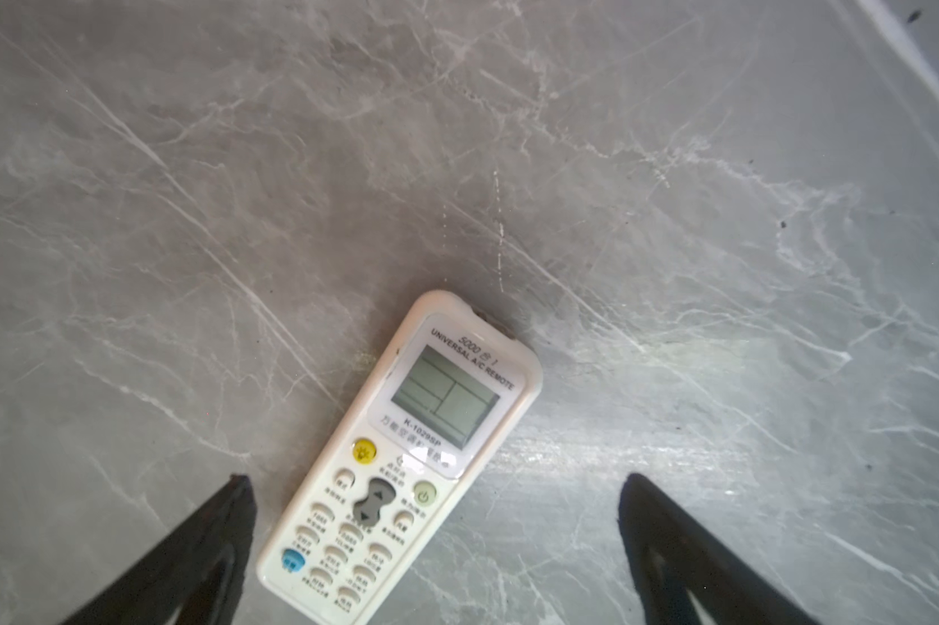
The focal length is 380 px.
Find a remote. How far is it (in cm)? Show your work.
Location: (454, 382)
Edges: (339, 425), (452, 508)
Apparent size = sqrt((452 - 339)^2 + (508 - 425)^2) = 140 px
Real size ≈ 4.8 cm
Depth = focal length * real size / apparent size = 380 * 4.8 / 140 = 13.0 cm
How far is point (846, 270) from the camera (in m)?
0.127
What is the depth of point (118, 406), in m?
0.165
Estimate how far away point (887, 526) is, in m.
0.141
